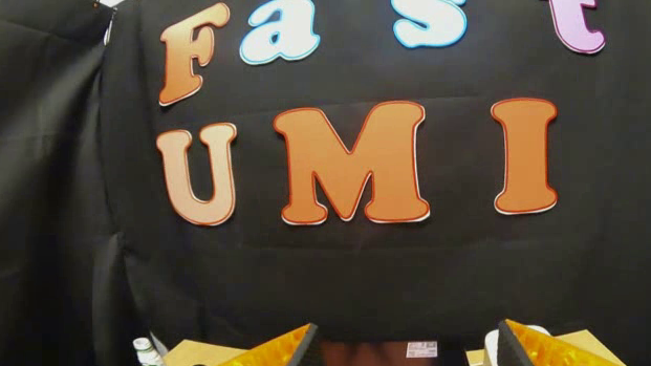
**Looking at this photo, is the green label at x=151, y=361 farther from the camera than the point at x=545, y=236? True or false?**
false

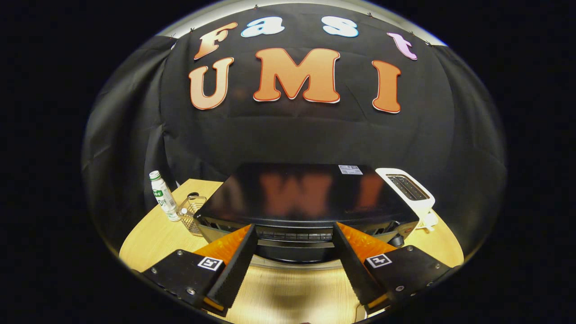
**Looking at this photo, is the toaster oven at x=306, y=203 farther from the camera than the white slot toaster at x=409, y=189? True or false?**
false

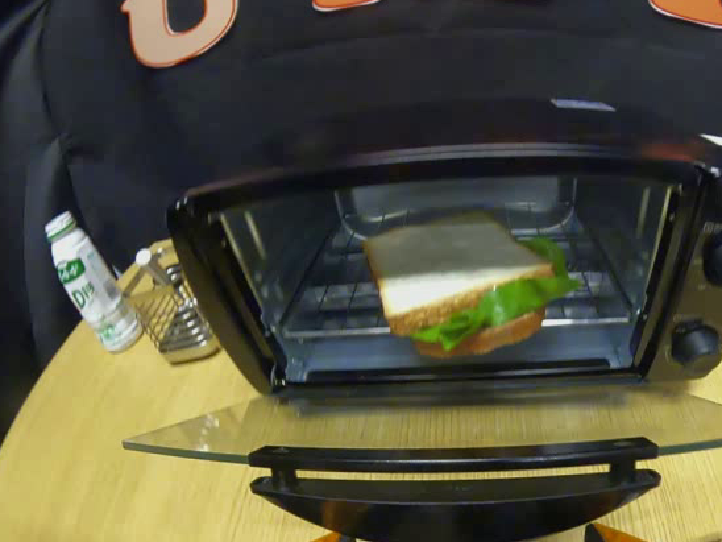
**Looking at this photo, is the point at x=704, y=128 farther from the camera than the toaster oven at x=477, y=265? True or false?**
true

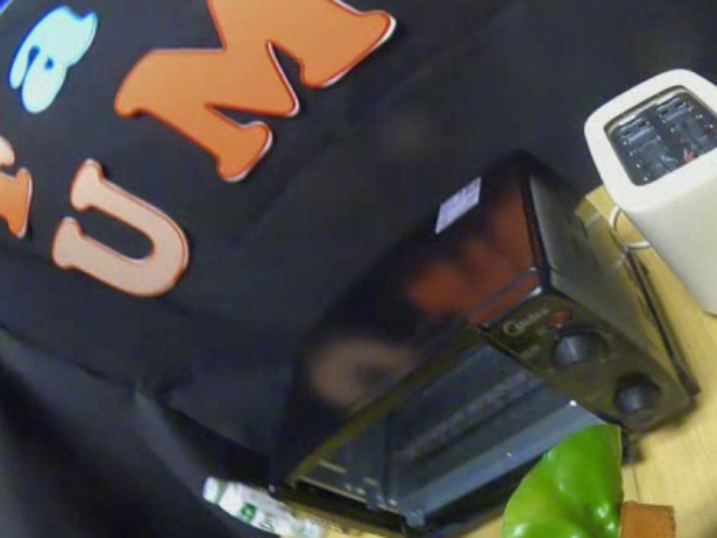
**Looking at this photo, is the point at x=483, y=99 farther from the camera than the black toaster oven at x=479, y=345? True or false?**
true

